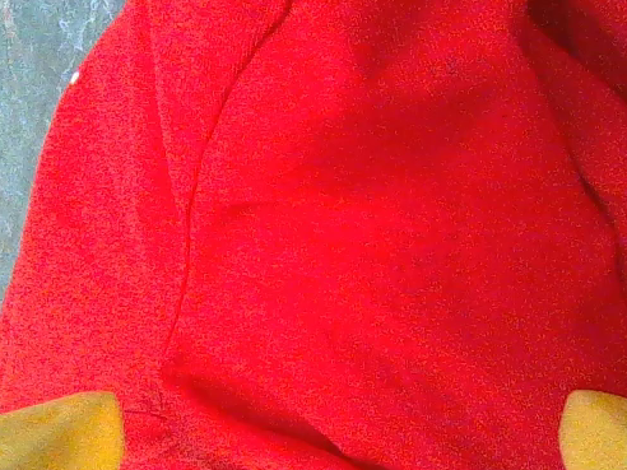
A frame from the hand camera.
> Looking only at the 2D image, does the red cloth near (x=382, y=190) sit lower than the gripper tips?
no
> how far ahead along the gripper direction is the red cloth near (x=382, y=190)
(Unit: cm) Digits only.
2.8
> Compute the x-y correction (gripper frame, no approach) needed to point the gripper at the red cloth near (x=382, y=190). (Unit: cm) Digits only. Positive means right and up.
[0.9, 3.4]
